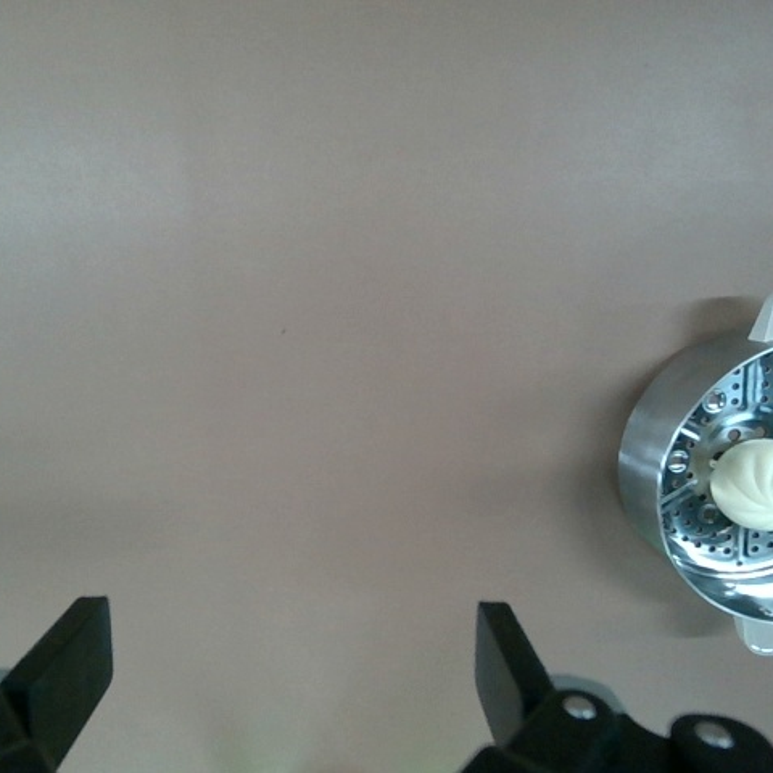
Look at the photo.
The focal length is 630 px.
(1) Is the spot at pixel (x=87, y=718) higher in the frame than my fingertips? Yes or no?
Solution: No.
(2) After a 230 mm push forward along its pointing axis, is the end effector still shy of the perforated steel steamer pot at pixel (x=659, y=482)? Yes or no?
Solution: Yes.
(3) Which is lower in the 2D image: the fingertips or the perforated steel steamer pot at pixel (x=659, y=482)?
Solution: The fingertips.
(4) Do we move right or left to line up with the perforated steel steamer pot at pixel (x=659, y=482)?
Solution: right
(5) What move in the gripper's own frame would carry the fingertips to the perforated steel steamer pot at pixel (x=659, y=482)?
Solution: 263 mm right; 50 mm down; 314 mm forward.
